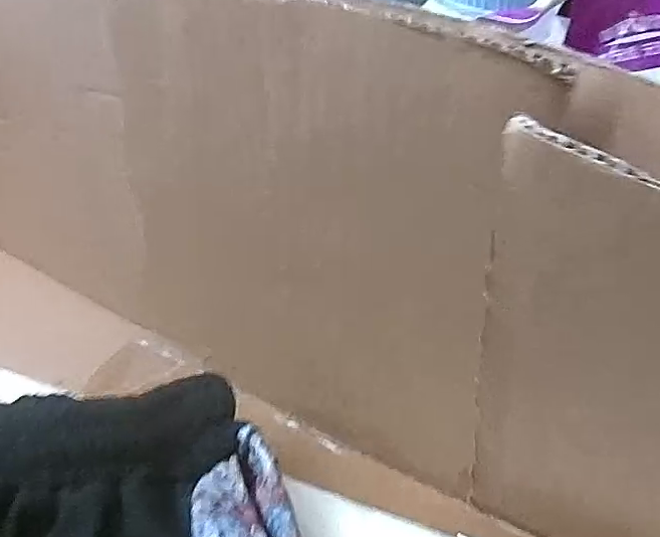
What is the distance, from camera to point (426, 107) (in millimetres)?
247

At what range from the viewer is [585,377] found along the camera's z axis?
0.796 feet

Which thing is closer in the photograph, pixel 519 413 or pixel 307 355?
pixel 519 413

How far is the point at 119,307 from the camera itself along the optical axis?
1.445ft

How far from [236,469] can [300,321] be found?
79 mm

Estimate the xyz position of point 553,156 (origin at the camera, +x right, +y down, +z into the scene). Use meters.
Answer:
(0.058, -0.031, 0.191)

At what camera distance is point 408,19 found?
0.780 ft

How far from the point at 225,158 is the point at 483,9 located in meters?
0.131

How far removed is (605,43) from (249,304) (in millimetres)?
201

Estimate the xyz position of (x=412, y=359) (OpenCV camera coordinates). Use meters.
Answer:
(0.034, 0.037, 0.308)

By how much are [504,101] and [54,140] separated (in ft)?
0.892

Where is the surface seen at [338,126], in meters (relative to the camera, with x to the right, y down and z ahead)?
(0.003, -0.053, 0.275)

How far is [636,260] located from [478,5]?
16.8cm

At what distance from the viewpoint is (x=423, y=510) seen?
325 millimetres

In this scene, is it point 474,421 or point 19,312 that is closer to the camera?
point 474,421

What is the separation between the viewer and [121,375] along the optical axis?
40.0 cm

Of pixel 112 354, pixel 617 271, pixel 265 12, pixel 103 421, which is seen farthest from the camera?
pixel 112 354

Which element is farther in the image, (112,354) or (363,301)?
(112,354)

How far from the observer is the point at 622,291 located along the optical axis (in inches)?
8.20

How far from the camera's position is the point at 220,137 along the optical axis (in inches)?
12.62

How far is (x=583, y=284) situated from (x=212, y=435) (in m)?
0.164

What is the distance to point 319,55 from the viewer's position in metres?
0.266

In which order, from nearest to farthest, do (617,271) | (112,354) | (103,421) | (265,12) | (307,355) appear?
(617,271)
(265,12)
(103,421)
(307,355)
(112,354)
